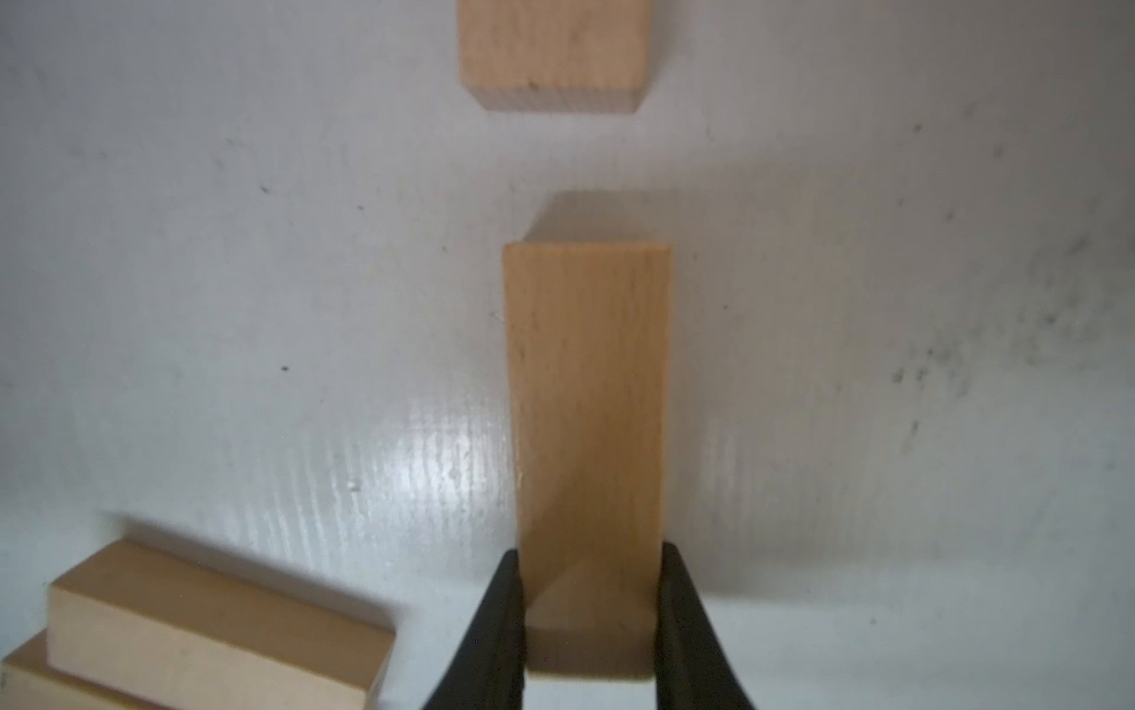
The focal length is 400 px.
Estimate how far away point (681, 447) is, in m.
0.09
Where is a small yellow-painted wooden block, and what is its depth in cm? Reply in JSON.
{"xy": [550, 55], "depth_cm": 6.2}
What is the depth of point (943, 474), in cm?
9.3
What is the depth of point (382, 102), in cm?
7.7
